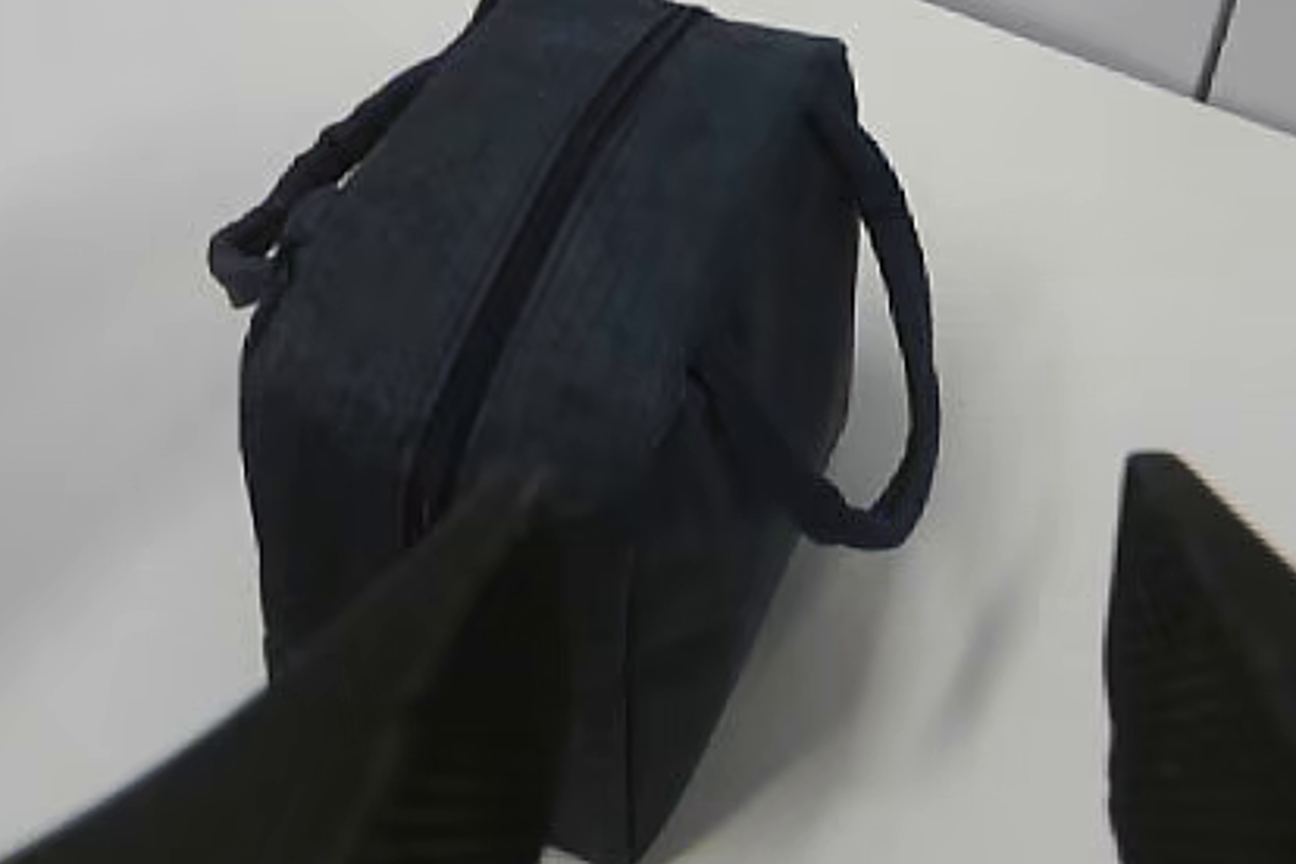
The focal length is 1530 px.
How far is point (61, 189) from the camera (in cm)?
67.8
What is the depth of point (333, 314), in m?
0.38
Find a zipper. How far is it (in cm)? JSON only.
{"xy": [446, 436], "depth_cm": 36.5}
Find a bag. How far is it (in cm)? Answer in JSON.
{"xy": [565, 258], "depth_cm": 38.5}
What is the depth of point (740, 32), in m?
0.47
